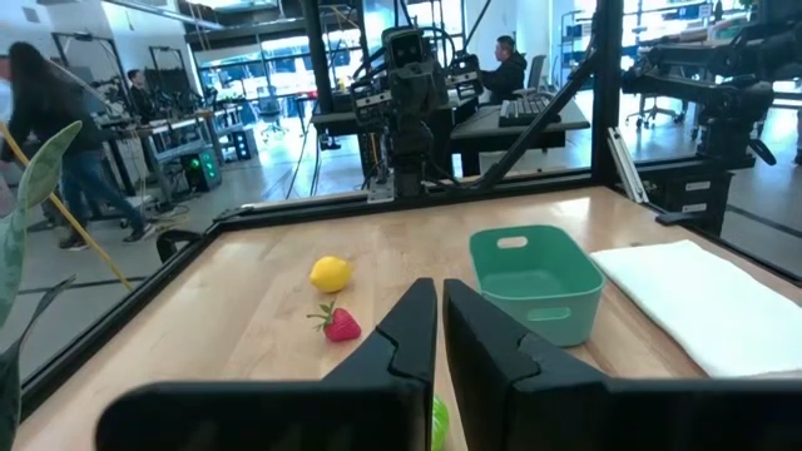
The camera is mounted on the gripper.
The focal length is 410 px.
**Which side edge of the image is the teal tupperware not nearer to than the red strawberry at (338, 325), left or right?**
left

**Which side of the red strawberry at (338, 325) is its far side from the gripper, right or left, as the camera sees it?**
left

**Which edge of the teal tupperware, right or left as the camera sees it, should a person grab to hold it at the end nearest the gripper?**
left

